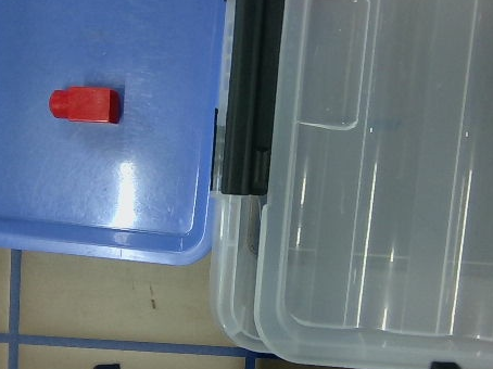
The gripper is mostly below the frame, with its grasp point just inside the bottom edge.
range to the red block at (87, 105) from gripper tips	360 millimetres
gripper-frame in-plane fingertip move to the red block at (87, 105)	left: 152 millimetres and up: 100 millimetres
